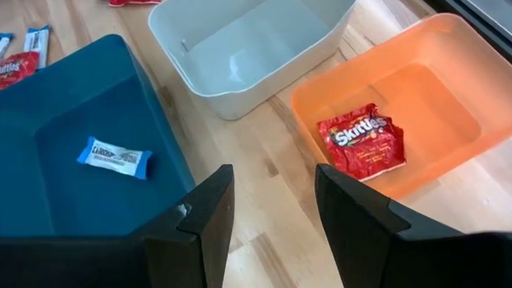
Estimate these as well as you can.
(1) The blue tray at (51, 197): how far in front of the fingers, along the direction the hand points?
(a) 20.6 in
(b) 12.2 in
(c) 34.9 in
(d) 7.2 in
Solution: d
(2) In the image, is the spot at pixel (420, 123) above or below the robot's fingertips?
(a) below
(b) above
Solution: b
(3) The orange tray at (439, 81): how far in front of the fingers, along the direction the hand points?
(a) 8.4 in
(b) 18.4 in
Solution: a
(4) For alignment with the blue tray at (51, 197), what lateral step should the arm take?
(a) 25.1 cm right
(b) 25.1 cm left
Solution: b
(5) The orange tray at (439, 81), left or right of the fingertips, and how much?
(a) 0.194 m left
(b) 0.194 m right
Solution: b
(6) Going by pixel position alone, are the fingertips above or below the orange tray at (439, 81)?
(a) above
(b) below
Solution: b
